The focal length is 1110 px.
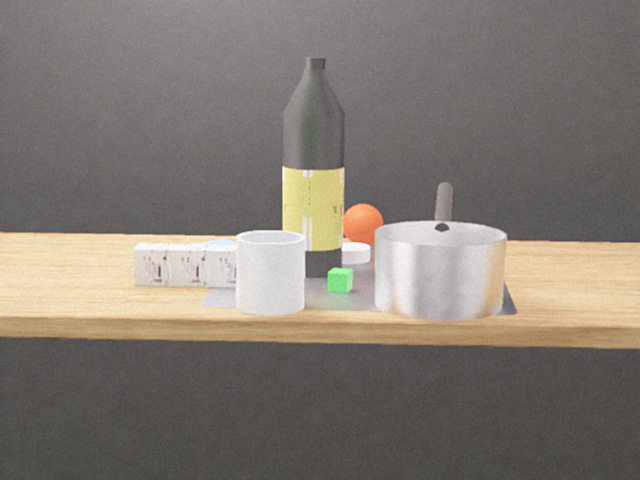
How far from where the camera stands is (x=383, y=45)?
6.830 feet

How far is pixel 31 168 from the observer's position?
2.146m

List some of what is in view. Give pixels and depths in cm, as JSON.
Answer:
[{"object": "ball", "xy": [361, 224], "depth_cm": 178.6}, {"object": "block", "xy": [340, 280], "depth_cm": 150.4}]

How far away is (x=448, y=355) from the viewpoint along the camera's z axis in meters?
2.197

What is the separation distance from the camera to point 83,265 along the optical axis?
5.430 ft

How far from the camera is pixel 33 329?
138.2cm

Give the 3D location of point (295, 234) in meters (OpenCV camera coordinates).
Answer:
(-0.032, -0.007, 1.438)

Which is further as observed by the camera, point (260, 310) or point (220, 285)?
point (220, 285)

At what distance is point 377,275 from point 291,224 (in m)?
0.210

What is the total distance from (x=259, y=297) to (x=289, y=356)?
0.837 metres

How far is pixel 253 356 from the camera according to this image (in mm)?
2209

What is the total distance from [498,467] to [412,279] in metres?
0.993

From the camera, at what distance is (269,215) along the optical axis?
2152 millimetres

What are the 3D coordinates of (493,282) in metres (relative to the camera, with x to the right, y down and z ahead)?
(0.217, 0.053, 1.389)

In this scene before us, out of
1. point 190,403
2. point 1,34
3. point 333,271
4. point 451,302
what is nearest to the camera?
point 451,302

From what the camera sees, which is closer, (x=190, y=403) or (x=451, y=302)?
(x=451, y=302)

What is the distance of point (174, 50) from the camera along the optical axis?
2094mm

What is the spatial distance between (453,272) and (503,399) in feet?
3.022
